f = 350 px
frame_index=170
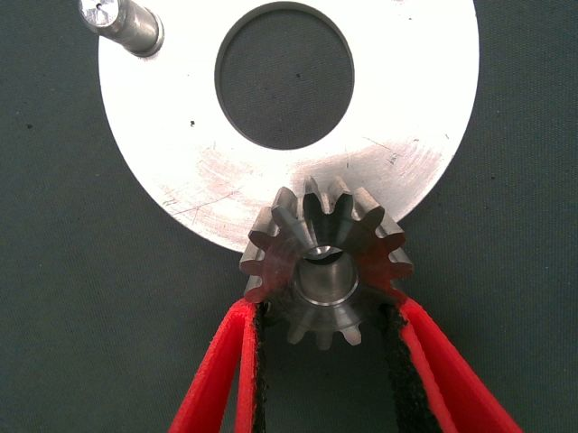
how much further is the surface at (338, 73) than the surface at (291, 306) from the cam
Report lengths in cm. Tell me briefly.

By about 4.6cm.

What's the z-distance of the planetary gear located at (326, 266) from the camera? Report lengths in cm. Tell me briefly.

9.3cm or so.

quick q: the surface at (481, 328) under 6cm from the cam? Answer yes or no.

No

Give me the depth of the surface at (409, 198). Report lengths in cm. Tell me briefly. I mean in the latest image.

13.8cm or so.

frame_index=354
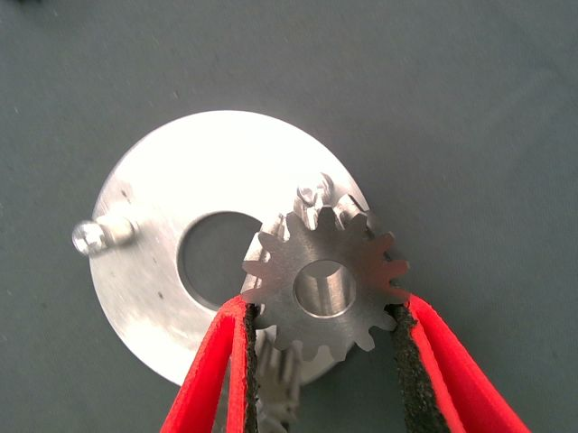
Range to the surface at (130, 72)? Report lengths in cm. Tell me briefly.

16.5cm, roughly.

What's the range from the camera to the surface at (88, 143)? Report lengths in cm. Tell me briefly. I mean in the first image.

About 14.4cm from the camera.

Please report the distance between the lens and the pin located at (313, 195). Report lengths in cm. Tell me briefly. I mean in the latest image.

Depth: 13.4cm.

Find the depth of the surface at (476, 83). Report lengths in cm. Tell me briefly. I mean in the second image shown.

Looks like 15.5cm.

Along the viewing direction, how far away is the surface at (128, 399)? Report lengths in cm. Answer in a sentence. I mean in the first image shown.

It's 17.1cm away.

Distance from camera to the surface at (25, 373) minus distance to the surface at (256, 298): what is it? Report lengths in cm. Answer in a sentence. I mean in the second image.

It's 10.4cm farther away.

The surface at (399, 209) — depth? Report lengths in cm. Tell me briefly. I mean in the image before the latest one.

Estimated at 13.9cm.

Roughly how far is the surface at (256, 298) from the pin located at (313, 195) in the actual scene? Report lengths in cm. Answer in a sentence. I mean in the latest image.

I get 5.9cm.

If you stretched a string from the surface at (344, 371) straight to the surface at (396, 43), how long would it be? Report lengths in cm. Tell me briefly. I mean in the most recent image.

Estimated: 15.9cm.

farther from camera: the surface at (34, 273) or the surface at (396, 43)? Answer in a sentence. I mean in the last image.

The surface at (34, 273) is further.

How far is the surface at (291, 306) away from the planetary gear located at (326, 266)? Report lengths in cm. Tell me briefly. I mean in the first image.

Best guess: 1.5cm.

